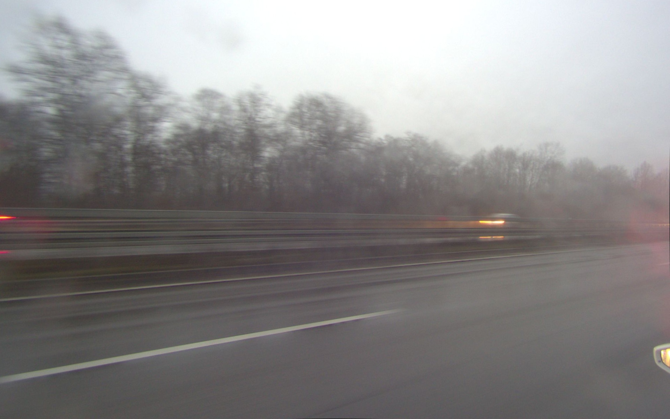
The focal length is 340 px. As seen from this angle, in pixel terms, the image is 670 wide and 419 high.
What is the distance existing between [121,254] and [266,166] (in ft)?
114

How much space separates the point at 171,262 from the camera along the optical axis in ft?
26.6

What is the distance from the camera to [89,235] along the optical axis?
7.63 metres

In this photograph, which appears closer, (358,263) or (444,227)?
(358,263)

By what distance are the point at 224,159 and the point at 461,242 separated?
4214 centimetres

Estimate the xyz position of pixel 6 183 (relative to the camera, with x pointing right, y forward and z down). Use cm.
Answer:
(-677, 703, -56)

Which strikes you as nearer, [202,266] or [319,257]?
[202,266]

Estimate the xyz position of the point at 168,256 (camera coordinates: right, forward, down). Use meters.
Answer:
(-4.09, 8.31, 1.02)

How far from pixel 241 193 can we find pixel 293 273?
2888 centimetres

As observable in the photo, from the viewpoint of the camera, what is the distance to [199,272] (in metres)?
7.97

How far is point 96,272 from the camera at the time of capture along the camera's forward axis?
713 cm

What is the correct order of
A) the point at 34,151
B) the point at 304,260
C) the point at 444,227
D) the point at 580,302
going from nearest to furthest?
the point at 580,302 → the point at 304,260 → the point at 444,227 → the point at 34,151

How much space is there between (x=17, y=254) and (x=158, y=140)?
106ft

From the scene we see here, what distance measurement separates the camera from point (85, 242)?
7580mm

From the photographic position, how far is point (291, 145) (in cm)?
3601

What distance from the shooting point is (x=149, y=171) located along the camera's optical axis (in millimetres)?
44439

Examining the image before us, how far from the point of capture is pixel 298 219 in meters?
10.5

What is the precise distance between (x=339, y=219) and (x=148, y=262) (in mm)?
5598

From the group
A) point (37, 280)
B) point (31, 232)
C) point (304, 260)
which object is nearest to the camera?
point (37, 280)

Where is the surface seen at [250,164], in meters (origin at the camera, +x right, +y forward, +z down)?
(-10.55, 41.80, -5.48)

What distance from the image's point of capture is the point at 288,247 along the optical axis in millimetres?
10524

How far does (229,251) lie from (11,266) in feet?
14.2

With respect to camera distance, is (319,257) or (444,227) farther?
(444,227)
